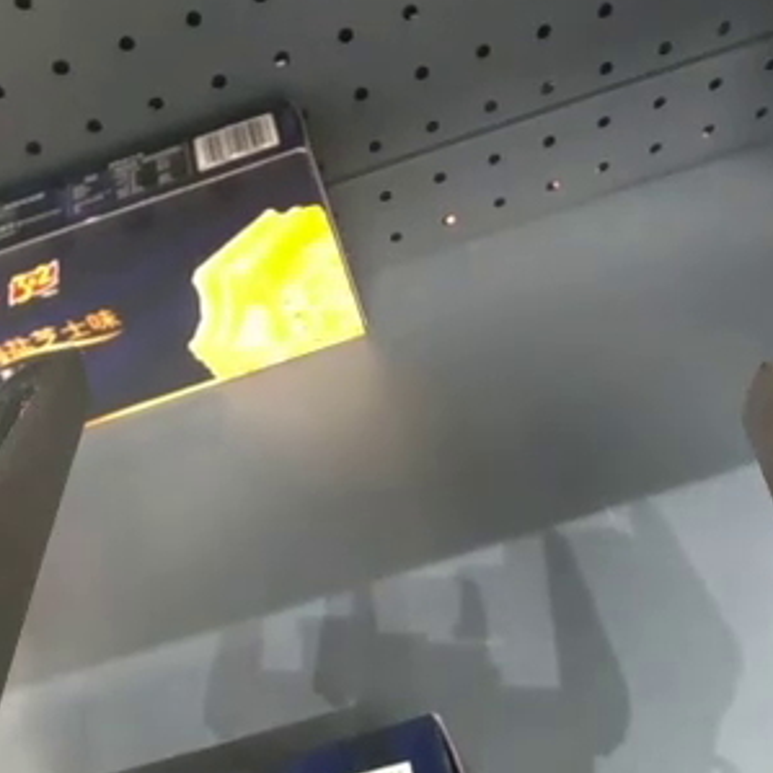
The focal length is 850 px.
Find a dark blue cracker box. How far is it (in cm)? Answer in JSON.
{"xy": [156, 259], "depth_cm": 31.9}
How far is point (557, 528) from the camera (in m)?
0.310
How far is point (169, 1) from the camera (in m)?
0.286
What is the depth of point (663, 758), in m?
0.262
